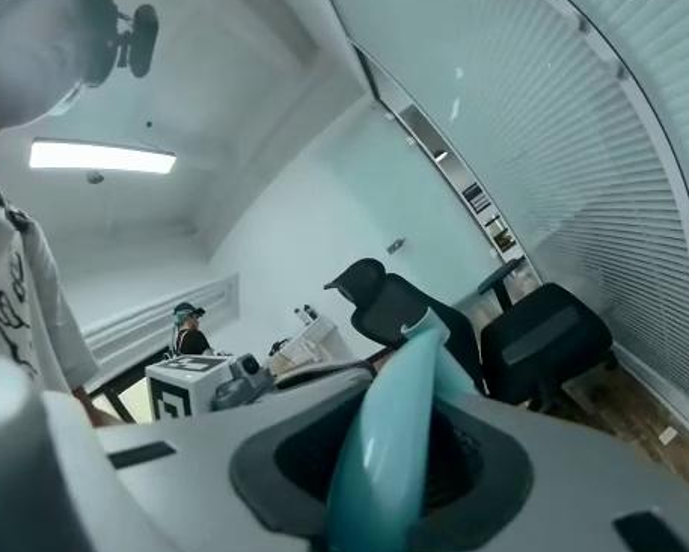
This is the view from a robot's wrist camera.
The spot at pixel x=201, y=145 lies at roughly 2.41 m from the camera.
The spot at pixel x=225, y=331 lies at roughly 3.07 m from the camera.
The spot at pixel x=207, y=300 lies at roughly 2.93 m from the camera.
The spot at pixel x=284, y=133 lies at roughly 2.42 m from the camera.
